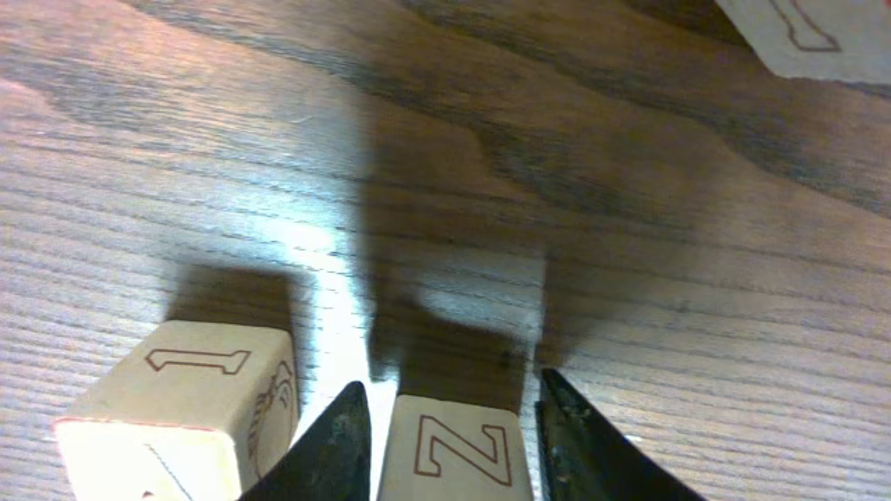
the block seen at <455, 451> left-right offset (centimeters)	right: 0.3
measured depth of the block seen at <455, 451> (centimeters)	8.6
